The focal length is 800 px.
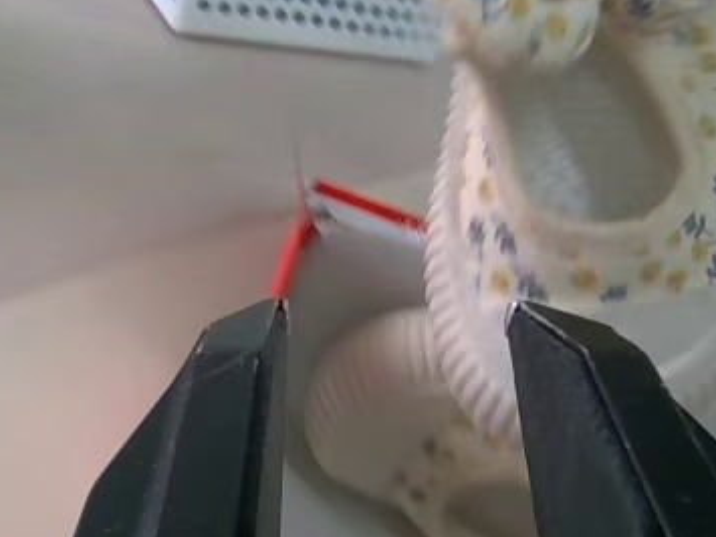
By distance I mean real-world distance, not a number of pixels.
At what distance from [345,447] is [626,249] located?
4.42 inches

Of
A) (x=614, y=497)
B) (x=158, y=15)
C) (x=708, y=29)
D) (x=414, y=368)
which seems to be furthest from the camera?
(x=158, y=15)

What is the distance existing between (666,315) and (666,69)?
4.6 cm

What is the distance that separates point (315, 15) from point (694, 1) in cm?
35.2

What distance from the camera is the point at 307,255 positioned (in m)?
0.227

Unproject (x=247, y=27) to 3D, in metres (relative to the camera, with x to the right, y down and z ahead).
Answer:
(-0.064, -0.138, 0.458)

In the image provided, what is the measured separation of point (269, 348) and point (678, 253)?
0.325ft

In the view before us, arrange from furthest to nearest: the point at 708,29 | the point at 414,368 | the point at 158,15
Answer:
1. the point at 158,15
2. the point at 414,368
3. the point at 708,29

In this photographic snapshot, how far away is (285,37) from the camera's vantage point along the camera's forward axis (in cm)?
46.9

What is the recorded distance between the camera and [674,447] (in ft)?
0.226

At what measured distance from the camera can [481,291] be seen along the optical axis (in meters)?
0.160

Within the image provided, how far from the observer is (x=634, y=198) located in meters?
0.151

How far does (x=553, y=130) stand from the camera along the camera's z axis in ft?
0.482

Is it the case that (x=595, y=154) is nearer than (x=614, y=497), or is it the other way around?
(x=614, y=497)

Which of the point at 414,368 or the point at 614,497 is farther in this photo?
the point at 414,368

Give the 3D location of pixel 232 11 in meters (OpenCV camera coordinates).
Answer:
(-0.071, -0.145, 0.449)

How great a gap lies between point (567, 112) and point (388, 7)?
14.15 inches

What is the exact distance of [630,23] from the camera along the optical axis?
5.68 inches

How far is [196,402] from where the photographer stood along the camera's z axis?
0.072 metres

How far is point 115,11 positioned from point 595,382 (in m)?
0.462

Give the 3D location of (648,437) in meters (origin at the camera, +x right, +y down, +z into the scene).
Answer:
(0.025, 0.015, 0.070)

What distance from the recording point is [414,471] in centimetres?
22.4

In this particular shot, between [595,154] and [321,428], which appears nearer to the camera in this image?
[595,154]
